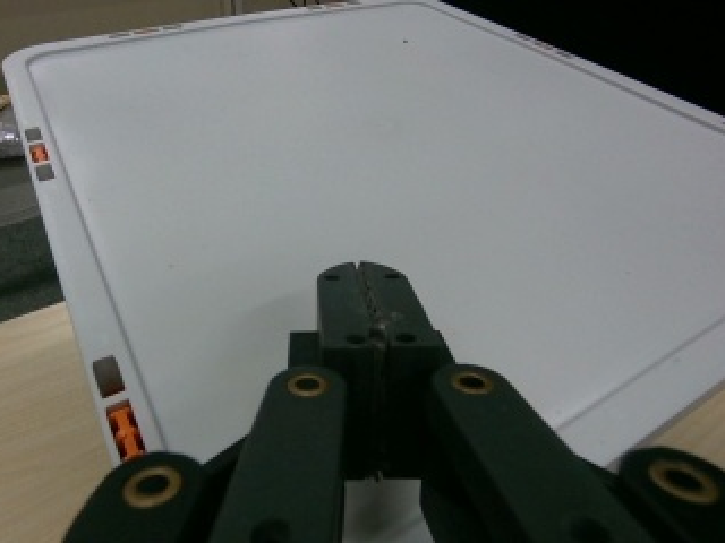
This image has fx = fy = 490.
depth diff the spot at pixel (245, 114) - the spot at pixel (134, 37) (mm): -45
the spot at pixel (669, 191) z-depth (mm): 166
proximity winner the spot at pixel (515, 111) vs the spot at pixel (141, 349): spot at pixel (141, 349)
